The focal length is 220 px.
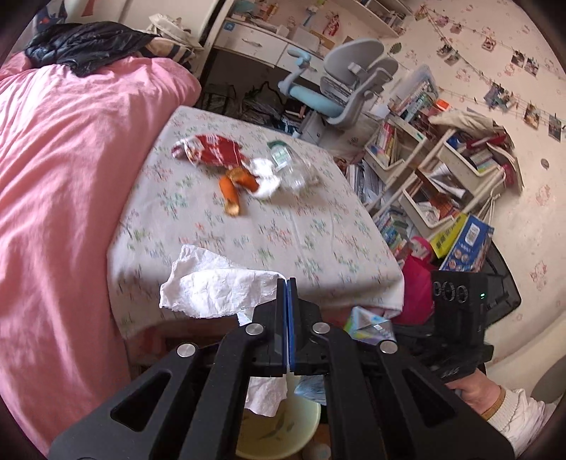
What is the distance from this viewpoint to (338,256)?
352 millimetres

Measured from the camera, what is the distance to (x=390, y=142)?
39.56 inches

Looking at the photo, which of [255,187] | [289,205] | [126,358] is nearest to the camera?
[126,358]

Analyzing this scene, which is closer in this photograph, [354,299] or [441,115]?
[354,299]

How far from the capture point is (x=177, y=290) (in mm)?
127

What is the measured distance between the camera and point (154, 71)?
0.468 metres

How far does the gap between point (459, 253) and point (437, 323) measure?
1.993 feet

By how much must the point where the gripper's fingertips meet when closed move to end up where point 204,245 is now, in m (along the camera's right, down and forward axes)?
(-0.092, -0.017, 0.118)

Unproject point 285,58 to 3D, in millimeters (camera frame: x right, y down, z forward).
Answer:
(23, -1060, 1044)

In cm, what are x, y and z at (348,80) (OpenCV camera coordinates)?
(30.9, -69.5, 80.3)

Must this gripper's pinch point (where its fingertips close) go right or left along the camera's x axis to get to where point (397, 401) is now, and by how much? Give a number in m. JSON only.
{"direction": "right", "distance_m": 0.033}

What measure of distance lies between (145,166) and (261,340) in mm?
324

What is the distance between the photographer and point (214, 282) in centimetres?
12.6

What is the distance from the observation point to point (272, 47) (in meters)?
0.969

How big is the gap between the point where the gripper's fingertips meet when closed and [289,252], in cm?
17.6

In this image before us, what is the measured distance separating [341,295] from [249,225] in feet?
0.609

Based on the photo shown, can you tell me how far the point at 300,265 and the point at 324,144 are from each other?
1.188m

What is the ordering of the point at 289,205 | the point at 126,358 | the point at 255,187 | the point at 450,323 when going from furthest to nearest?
the point at 289,205, the point at 255,187, the point at 126,358, the point at 450,323

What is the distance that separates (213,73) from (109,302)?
1856 mm

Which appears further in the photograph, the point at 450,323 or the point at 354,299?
the point at 354,299

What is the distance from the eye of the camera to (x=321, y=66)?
1112 mm

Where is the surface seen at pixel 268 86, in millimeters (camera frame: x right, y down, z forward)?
(-115, -1217, 1552)

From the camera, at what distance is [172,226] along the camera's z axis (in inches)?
9.54

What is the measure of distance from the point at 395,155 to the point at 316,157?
0.677 meters

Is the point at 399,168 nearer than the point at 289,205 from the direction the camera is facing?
No

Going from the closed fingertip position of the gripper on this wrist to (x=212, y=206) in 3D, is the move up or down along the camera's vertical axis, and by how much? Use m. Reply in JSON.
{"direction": "up", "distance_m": 0.068}

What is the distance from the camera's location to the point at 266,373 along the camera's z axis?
65 mm
